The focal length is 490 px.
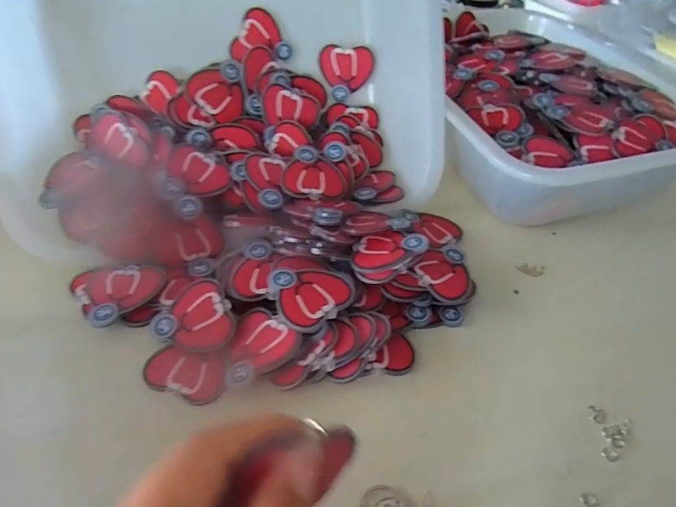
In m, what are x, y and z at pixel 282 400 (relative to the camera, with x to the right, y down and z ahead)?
(-0.033, 0.088, 0.295)

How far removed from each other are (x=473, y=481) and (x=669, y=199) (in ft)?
1.11

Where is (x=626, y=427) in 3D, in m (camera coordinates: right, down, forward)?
(0.172, 0.104, 0.286)

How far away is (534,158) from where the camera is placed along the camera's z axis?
1.267 feet

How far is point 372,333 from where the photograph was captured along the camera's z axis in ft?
1.02

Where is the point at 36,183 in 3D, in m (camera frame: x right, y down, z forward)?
(-0.222, -0.051, 0.367)

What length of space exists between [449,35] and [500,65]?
0.374ft

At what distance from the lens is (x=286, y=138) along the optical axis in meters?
0.42

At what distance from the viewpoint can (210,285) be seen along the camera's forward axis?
338mm

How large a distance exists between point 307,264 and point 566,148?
23.1 cm

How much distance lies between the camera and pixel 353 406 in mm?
297

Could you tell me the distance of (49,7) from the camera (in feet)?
1.25

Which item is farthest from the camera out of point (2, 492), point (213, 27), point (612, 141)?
point (213, 27)

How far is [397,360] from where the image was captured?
0.32m

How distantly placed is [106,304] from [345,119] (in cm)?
25.6

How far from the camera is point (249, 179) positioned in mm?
387

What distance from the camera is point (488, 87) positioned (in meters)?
0.46

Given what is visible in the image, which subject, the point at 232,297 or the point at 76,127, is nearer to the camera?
the point at 232,297

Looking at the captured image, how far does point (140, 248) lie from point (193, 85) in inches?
5.53

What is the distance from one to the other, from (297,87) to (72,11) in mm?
185

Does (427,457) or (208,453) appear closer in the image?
(208,453)

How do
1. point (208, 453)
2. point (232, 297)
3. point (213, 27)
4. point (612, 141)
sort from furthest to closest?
point (213, 27)
point (612, 141)
point (232, 297)
point (208, 453)

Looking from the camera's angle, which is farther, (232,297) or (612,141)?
(612,141)
